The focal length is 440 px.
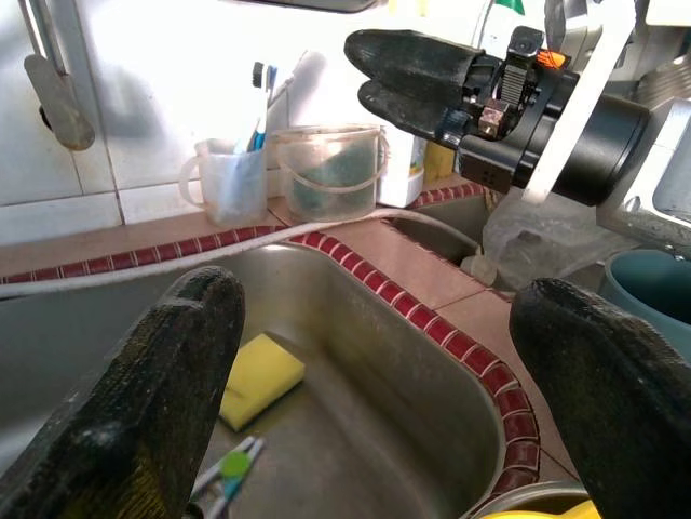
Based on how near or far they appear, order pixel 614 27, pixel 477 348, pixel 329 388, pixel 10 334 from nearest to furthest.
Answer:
pixel 614 27, pixel 477 348, pixel 10 334, pixel 329 388

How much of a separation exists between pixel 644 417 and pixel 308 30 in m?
0.500

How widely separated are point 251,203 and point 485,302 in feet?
0.820

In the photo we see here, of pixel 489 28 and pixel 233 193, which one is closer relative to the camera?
pixel 233 193

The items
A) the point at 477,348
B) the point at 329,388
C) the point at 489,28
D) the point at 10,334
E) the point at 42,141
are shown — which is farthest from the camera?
the point at 489,28

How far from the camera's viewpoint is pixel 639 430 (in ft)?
0.209

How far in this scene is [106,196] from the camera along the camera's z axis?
0.426 m

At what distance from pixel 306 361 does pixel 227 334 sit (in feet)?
1.319

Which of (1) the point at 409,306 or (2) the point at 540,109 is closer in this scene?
(2) the point at 540,109

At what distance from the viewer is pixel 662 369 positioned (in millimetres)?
64

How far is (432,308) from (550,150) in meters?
0.191

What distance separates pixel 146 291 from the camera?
0.393 metres

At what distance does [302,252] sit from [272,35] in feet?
0.756

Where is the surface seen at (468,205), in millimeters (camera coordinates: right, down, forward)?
(166, -72, 616)

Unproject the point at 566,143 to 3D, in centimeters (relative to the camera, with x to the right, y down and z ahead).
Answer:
(8.8, -4.7, 17.8)

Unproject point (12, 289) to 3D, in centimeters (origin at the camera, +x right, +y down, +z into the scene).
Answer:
(-26.5, 2.5, 33.7)

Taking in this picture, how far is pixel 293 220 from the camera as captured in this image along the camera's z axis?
463 mm

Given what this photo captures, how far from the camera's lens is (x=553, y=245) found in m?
0.577

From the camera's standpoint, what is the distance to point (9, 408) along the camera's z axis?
366 millimetres

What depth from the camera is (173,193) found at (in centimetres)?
46.1

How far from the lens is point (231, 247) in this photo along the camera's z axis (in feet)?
1.381

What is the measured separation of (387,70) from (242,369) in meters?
0.344

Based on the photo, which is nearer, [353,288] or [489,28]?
[353,288]
